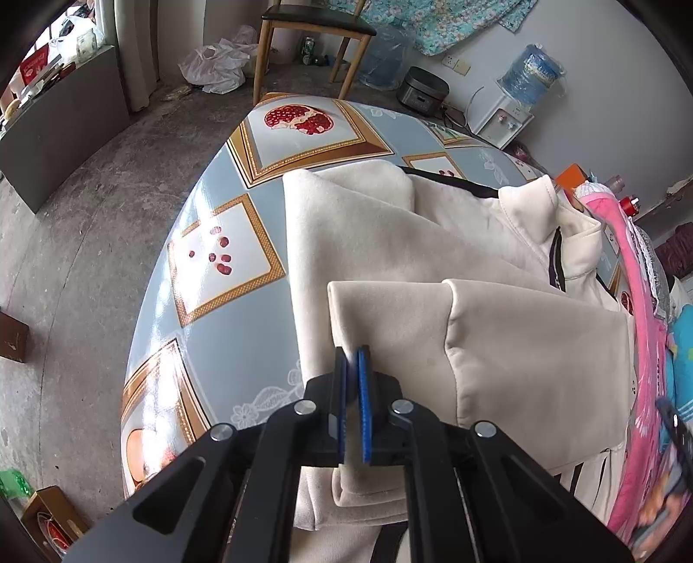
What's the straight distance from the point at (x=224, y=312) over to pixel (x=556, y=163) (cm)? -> about 234.3 cm
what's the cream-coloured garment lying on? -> it's lying on the table with the picture-frame print.
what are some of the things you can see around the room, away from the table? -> a chair, water jugs, a plastic bag, patterned fabric
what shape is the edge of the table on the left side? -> curved, rounded
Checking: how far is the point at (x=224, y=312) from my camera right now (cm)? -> about 13.5 cm
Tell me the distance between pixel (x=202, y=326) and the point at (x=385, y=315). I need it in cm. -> about 10.0 cm
